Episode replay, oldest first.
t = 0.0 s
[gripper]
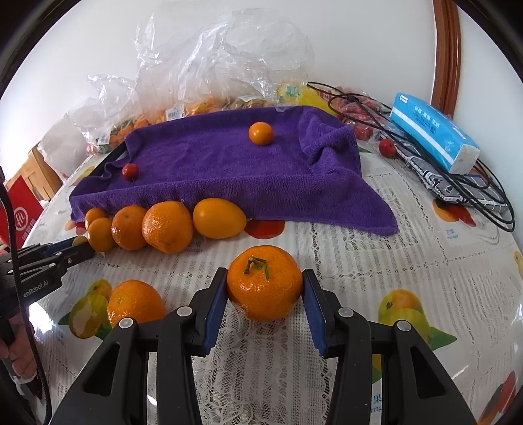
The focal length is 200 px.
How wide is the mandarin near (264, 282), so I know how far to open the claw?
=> 38 mm
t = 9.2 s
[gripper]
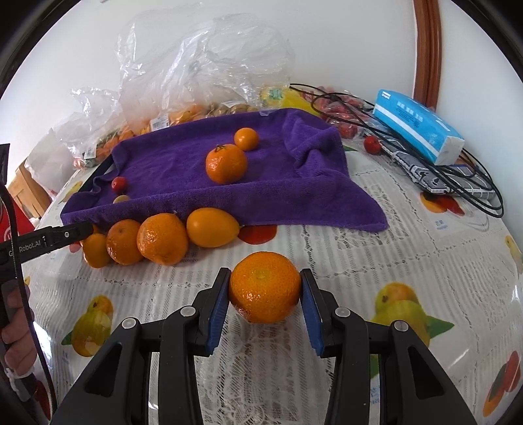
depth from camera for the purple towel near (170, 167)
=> 251 mm
